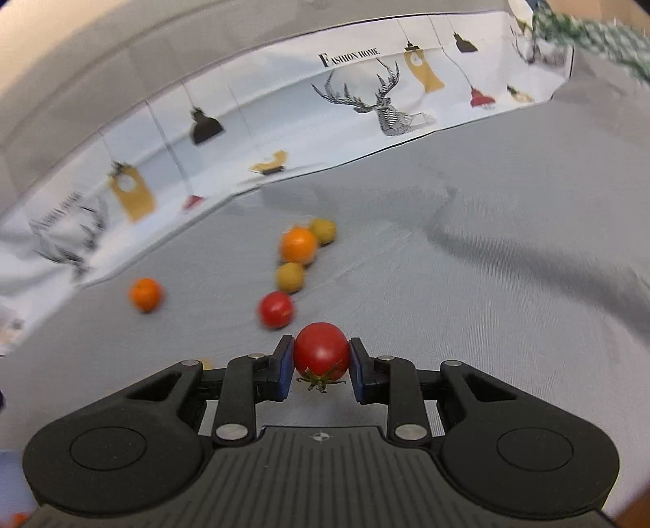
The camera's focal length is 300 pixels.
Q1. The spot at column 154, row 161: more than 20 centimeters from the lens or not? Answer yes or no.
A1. yes

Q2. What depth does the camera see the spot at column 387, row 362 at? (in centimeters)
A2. Around 9.8 centimeters.

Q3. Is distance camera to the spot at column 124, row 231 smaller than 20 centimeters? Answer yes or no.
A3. no

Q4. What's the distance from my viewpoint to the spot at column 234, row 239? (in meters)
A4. I'd estimate 0.339 meters.

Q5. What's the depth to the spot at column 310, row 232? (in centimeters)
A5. I'd estimate 28.5 centimeters.

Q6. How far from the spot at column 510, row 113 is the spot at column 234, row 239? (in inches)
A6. About 22.1 inches apart.

